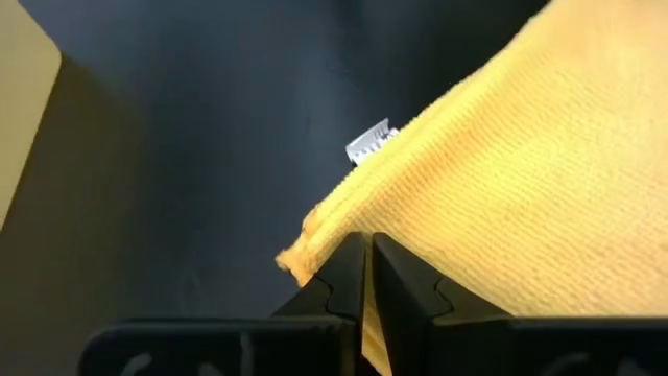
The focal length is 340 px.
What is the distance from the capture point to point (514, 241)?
0.354ft

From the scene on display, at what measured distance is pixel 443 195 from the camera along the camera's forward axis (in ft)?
0.38

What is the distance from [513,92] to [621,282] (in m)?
0.07

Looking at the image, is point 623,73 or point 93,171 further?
point 93,171

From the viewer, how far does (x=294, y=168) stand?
141 millimetres

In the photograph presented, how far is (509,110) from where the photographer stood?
0.12m

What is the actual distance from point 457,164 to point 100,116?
0.17m

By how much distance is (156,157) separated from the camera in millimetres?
152

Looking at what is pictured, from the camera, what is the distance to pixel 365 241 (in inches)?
4.18

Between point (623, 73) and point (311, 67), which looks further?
point (311, 67)

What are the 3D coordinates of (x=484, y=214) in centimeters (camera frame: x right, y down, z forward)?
(4.9, 0.8, 11.2)

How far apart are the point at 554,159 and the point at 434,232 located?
51mm

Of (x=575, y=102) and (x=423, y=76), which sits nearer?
(x=575, y=102)

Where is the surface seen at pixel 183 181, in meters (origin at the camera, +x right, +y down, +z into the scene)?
(-0.066, -0.004, 0.146)

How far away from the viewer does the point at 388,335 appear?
0.277ft

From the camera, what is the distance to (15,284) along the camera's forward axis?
0.14 metres

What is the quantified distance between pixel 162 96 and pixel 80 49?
6.8cm
